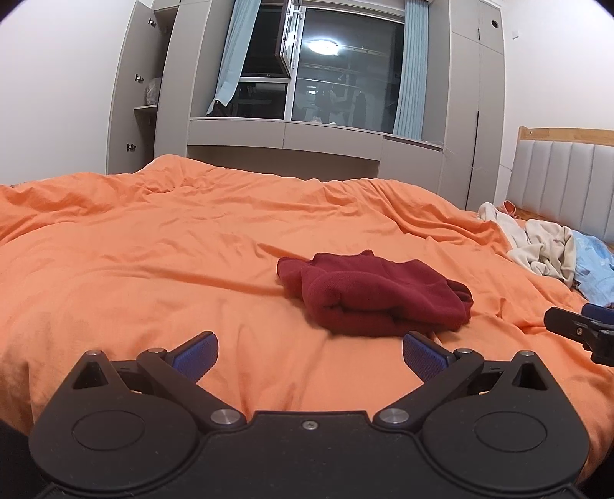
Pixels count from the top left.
1. What's the length of the vector from pixel (131,164) to pixel (415,89) in cm? Just the number.
242
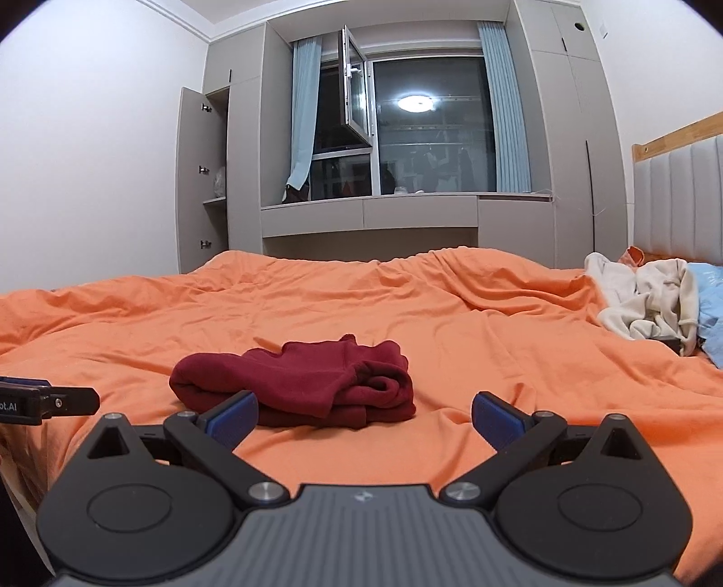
2. What's the length of the vector from pixel (145,386) to pixel (336,179) in cm? Just the number.
258
